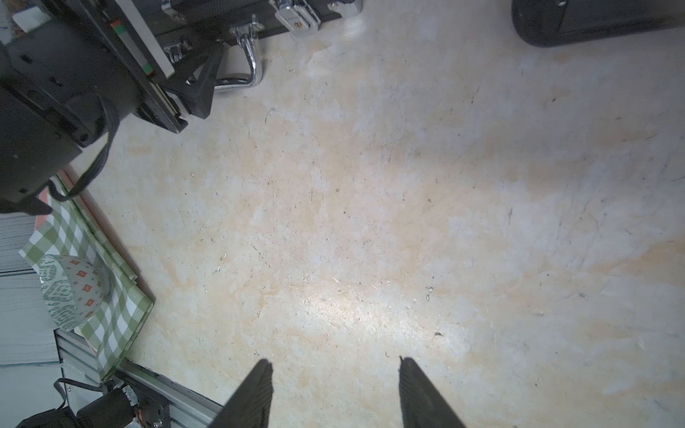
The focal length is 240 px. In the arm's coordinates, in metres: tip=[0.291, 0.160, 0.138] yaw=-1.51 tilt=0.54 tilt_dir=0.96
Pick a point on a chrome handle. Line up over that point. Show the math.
Chrome handle: at (245, 74)
Spot straight below the gripper: (401, 265)
Gap right in the picture ≈ -0.159 m
Gap up in the picture ≈ 0.167 m
Picture right, in the arm's axes = (cos(yaw), sin(yaw)) = (cos(-1.51), sin(-1.51)) = (0.061, -0.998)
Picture up, in the arm's axes = (-sin(yaw), cos(yaw)) = (0.998, 0.061)
Move = gap right * picture right + gap up * picture up = -0.159 * (0.061, -0.998) + 0.167 * (0.998, 0.061) = (0.157, 0.169) m
Target = tip + move = (0.291, 0.160) + (0.157, 0.169) = (0.448, 0.329) m
Length of the move = sqrt(0.157^2 + 0.169^2) = 0.231 m
Lined up to begin with (within 0.02 m)? 0.231 >= 0.02, so no
